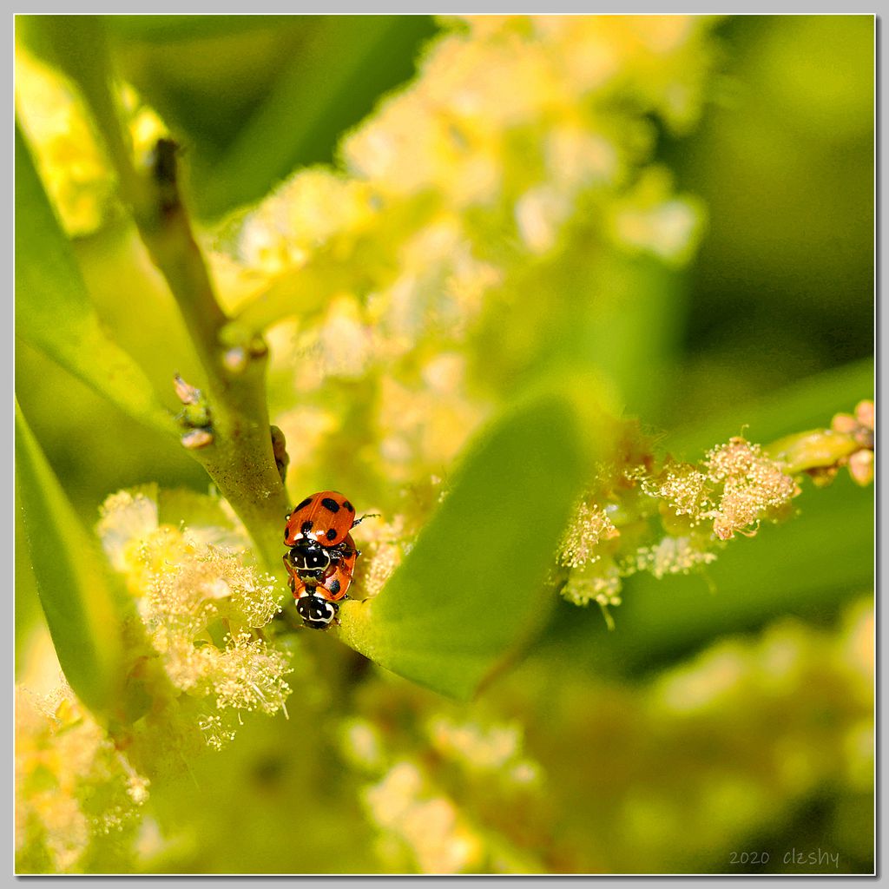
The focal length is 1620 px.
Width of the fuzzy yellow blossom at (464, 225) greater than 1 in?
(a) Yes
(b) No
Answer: (b)
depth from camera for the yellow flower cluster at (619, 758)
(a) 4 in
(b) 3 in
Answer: (a)
